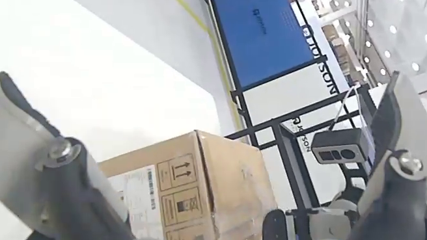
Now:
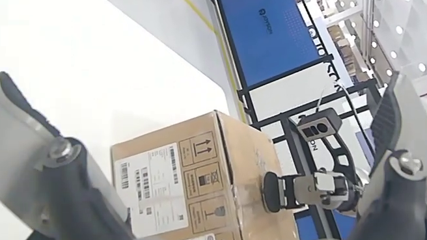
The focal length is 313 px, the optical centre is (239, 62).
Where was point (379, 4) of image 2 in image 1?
[373, 3]
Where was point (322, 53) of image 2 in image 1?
[316, 53]
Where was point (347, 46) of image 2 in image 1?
[341, 45]
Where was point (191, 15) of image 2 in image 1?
[184, 16]
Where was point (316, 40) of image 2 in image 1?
[310, 39]
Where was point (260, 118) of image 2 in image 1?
[253, 121]
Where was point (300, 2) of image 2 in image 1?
[294, 2]
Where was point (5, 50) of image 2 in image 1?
out of view
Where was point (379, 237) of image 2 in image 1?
on the gripper
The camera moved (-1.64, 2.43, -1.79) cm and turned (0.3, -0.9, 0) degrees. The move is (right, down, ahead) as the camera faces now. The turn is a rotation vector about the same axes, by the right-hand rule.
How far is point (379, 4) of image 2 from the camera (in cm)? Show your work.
In image 1: (373, 3)
Lens distortion: small
With the camera's turn undone = (373, 3) rotated by (-0.3, 0.9, 0) degrees = (379, 4)
Parallax in x = 379 - 379 = 0 px, too small to triangulate
Depth by eye ≈ 563.0 cm
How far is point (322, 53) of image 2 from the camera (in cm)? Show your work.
In image 1: (316, 53)
Lens distortion: small
With the camera's turn undone = (316, 53) rotated by (-0.3, 0.9, 0) degrees = (321, 55)
Parallax in y = 55 - 53 = 2 px, too small to triangulate
Depth by eye ≈ 354.1 cm
